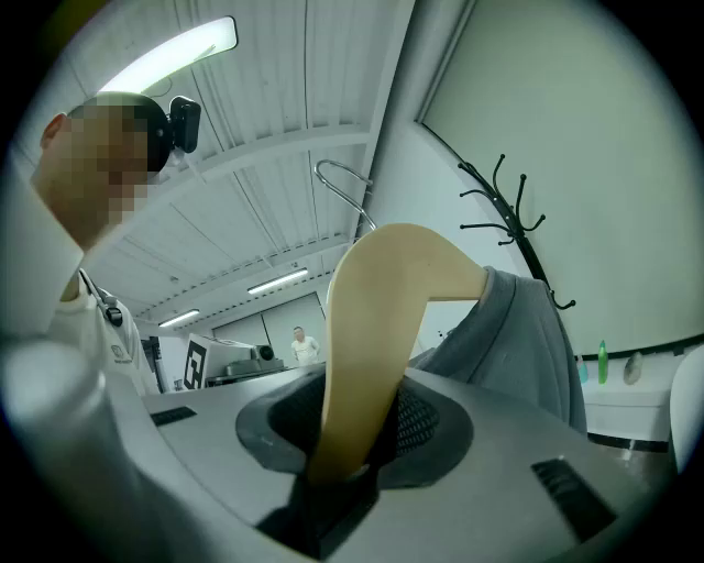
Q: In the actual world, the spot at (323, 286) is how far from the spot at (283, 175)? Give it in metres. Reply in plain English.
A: It's about 2.81 metres.
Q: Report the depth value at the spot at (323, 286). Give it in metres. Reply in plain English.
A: Close to 3.99 metres.
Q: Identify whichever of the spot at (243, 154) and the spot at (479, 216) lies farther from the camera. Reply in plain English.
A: The spot at (243, 154) is further away.
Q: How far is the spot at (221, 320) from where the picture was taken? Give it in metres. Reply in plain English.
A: The camera is 3.40 metres from the spot at (221, 320).
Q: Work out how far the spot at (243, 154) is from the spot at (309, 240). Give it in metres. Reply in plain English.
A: Straight line: 1.87 metres.
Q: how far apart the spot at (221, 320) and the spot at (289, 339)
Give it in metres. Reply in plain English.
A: I get 1.80 metres.
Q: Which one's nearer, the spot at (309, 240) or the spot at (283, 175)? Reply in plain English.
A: Should be the spot at (283, 175).
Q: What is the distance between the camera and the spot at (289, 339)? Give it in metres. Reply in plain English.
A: That's 3.67 metres.
